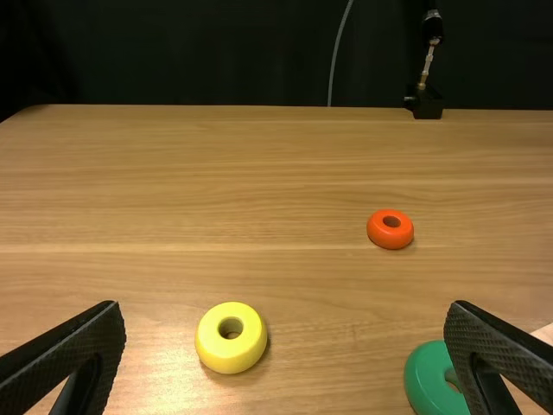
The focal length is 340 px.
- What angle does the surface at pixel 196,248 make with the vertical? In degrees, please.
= 90
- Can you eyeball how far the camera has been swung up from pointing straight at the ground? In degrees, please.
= 52
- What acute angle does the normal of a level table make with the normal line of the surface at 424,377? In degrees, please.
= 11
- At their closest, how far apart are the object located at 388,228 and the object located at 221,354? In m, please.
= 0.138
